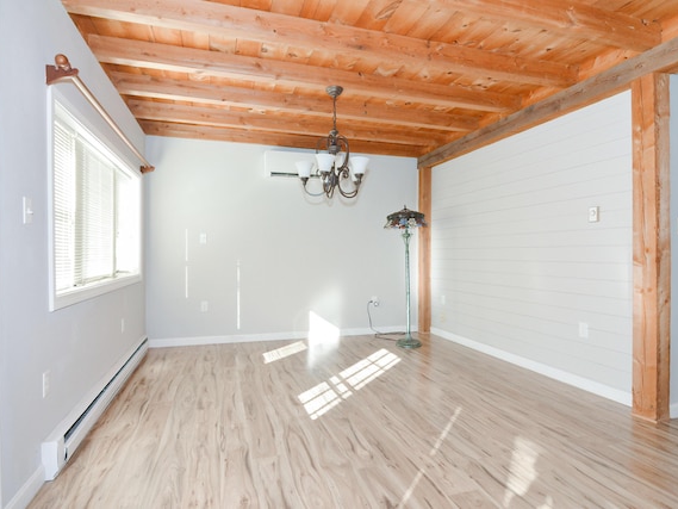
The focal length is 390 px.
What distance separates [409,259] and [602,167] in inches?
98.5

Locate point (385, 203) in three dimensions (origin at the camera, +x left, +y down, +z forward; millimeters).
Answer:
(-625, -694, 5351)

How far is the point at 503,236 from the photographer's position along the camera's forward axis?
4.05 m

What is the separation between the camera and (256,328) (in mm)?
4787

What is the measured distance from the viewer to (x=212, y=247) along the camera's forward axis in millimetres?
4641

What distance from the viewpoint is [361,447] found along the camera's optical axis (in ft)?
7.22

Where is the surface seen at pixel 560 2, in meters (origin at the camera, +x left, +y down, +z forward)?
(-1.30, -1.47, 2.34)

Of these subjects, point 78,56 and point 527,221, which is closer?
point 78,56

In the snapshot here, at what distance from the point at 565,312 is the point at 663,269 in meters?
0.88

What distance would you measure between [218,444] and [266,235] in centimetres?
293

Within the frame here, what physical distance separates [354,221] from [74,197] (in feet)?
10.9

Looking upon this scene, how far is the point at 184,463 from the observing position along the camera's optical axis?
201cm

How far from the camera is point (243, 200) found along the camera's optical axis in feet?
15.6

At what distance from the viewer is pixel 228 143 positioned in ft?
15.4

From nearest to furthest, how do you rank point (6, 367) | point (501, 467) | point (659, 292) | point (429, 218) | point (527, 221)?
point (6, 367)
point (501, 467)
point (659, 292)
point (527, 221)
point (429, 218)

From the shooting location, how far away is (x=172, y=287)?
14.8ft

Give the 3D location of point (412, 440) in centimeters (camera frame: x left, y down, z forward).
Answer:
(-43, 108, 230)

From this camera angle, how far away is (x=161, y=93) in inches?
131

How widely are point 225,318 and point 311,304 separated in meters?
1.06

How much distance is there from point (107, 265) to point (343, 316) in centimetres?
284

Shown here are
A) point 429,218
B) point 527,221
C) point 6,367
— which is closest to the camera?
point 6,367

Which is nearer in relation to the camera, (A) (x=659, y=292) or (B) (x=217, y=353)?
(A) (x=659, y=292)

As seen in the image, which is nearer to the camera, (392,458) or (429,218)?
(392,458)
